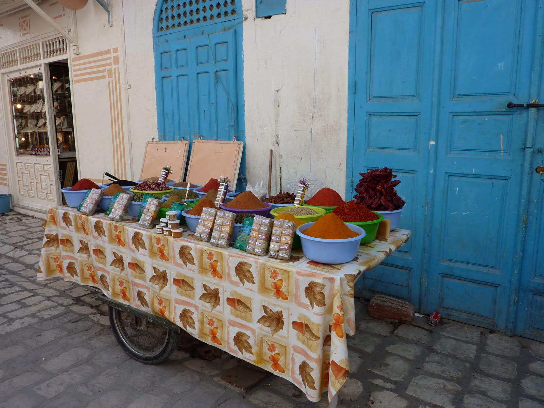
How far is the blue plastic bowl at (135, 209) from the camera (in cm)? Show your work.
Opposite edges: (134, 201), (134, 217)
Actual size ≈ 11.3 cm
Size in the image = 217 - 201 = 16 px
Focal length ≈ 400 px
Depth = focal length * actual size / size in the image = 400 * 11.3 / 16 = 282.5 cm
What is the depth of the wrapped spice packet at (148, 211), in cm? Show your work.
Opposite edges: (155, 198), (144, 228)
Actual size ≈ 20.4 cm
Size in the image = sqrt((155 - 144)^2 + (228 - 198)^2) = 32 px
Depth = focal length * actual size / size in the image = 400 * 20.4 / 32 = 255.0 cm
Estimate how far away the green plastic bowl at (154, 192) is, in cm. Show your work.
Opposite edges: (129, 189), (173, 190)
Actual size ≈ 35.7 cm
Size in the image = sqrt((173 - 129)^2 + (190 - 189)^2) = 44 px
Depth = focal length * actual size / size in the image = 400 * 35.7 / 44 = 324.5 cm
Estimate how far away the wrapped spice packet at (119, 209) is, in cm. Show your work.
Opposite edges: (127, 193), (113, 220)
Actual size ≈ 21.0 cm
Size in the image = sqrt((127 - 113)^2 + (220 - 193)^2) = 30 px
Depth = focal length * actual size / size in the image = 400 * 21.0 / 30 = 280.0 cm
